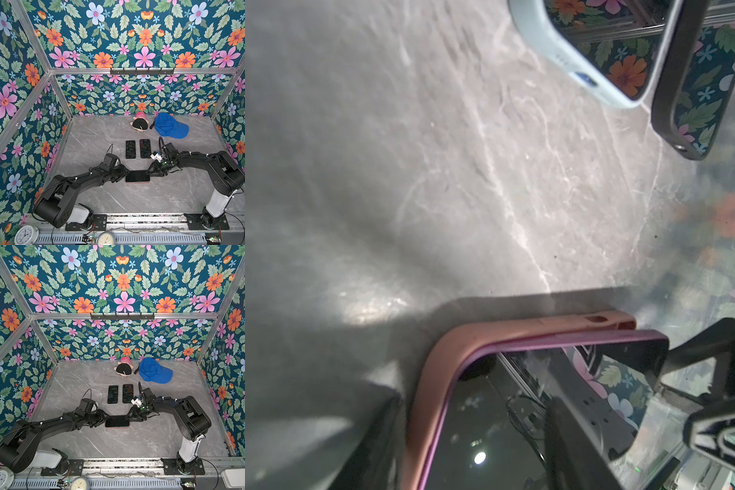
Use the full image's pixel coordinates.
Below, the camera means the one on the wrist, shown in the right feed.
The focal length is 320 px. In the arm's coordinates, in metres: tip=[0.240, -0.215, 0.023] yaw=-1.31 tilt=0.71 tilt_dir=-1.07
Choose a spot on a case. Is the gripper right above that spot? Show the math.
Case: pixel (429, 380)
Spot straight below the gripper: (469, 415)
Offset right in the picture ≈ -0.007 m
Offset up in the picture ≈ 0.011 m
Picture right, in the arm's axes = (cos(yaw), sin(yaw)) = (cos(-1.31), sin(-1.31)) = (0.258, -0.966)
Picture up, in the arm's axes = (-sin(yaw), cos(yaw)) = (0.966, 0.258)
Move = offset right × picture right + offset up × picture up = -0.007 × (0.258, -0.966) + 0.011 × (0.966, 0.258) = (0.009, 0.010) m
New position = tip + move = (0.240, -0.215) + (0.009, 0.010) = (0.249, -0.205) m
Length of the move = √(0.009² + 0.010²) = 0.013 m
Lined up (within 0.02 m)? 0.013 < 0.02, so yes
